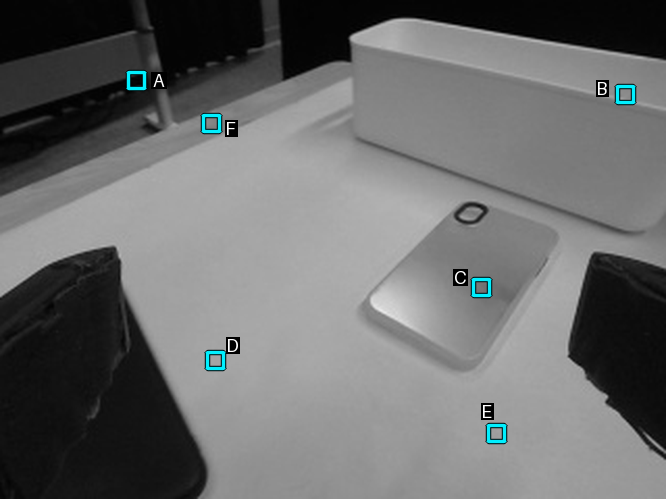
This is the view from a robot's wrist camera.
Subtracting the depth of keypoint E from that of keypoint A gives 188cm.
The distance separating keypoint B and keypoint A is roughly 220cm.
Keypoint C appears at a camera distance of 29cm.
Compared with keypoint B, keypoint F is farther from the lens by 16cm.
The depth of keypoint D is 25cm.
